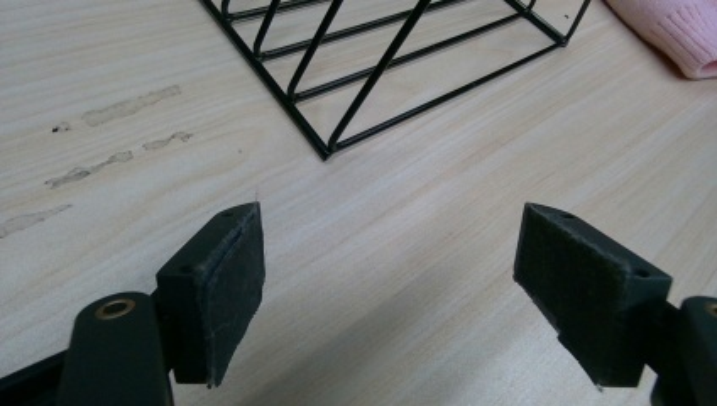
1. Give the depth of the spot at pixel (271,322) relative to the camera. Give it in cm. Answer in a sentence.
Looking through the camera, the spot at pixel (271,322) is about 12.5 centimetres away.
